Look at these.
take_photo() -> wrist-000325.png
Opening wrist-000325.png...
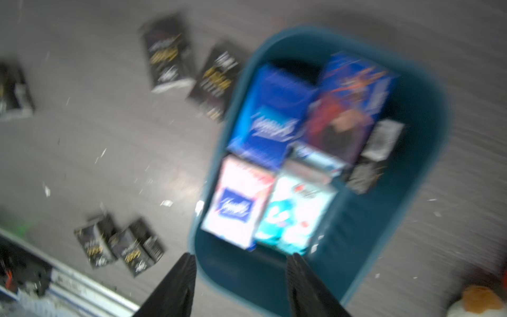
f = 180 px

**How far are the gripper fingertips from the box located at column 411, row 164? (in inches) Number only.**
6.2

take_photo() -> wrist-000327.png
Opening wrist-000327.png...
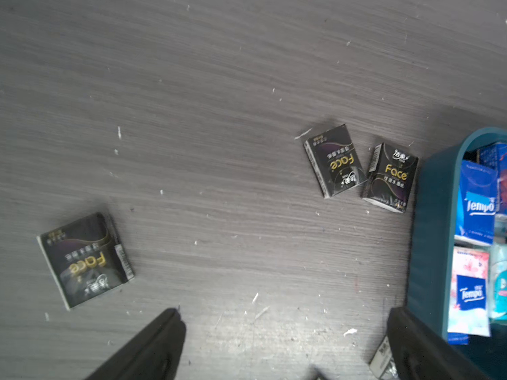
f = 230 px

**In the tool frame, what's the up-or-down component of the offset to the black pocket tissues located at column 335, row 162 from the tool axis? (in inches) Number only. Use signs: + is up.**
0.4

